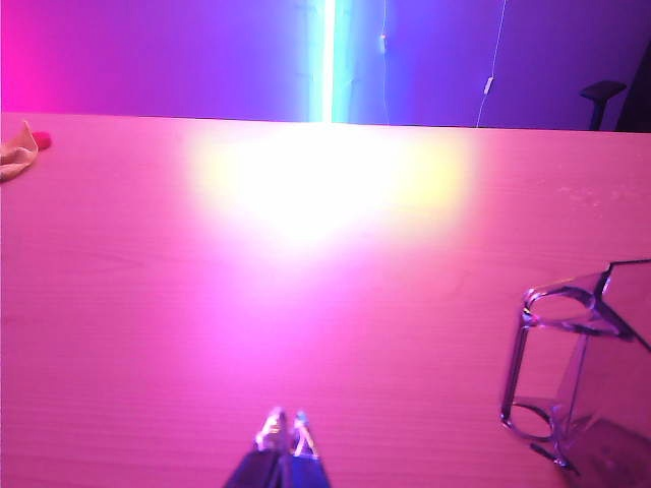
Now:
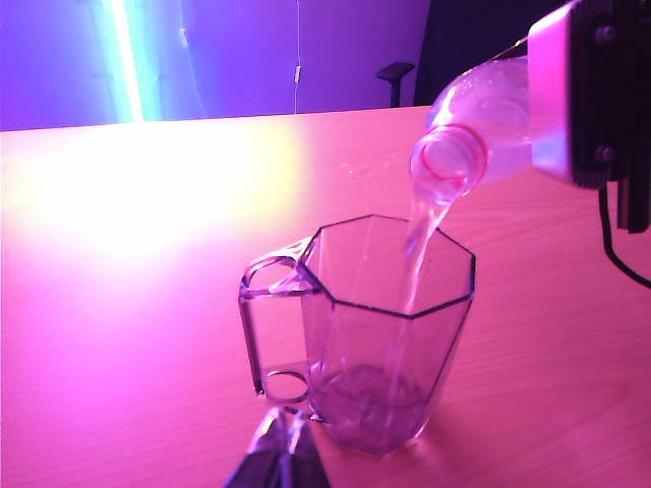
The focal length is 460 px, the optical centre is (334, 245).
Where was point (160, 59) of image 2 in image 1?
[356, 64]
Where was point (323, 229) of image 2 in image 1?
[615, 265]
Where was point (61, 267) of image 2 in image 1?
[293, 249]
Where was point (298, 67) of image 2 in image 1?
[490, 78]
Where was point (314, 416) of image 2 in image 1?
[558, 460]
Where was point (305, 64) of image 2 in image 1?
[499, 75]
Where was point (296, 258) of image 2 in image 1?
[591, 294]
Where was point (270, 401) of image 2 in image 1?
[498, 430]
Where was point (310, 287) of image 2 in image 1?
[614, 329]
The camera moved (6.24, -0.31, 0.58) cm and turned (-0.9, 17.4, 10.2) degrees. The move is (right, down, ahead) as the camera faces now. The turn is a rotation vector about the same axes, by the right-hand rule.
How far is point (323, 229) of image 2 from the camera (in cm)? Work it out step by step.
In image 1: (615, 265)
Lens distortion: small
With the camera's turn undone = (615, 265) rotated by (0.9, -17.4, -10.2) degrees = (448, 223)
Shift in x = 448 - 323 = 125 px
Pixels from centre = 448 - 334 = 114 px
Depth = (focal length * move right - pixels from centre * move ahead) / shift = (460 * 6.24 - 114 * 0.58) / 125 = (2870.4 - 66.12) / 125 = 2804.28 / 125 = 22.4 cm
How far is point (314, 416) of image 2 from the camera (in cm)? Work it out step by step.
In image 1: (558, 460)
Lens distortion: small
With the camera's turn undone = (558, 460) rotated by (0.9, -17.4, -10.2) degrees = (432, 404)
Shift in x = 432 - 314 = 118 px
Pixels from centre = 432 - 334 = 98 px
Depth = (focal length * move right - pixels from centre * move ahead) / shift = (460 * 6.24 - 98 * 0.58) / 118 = (2870.4 - 56.84) / 118 = 2813.56 / 118 = 23.8 cm
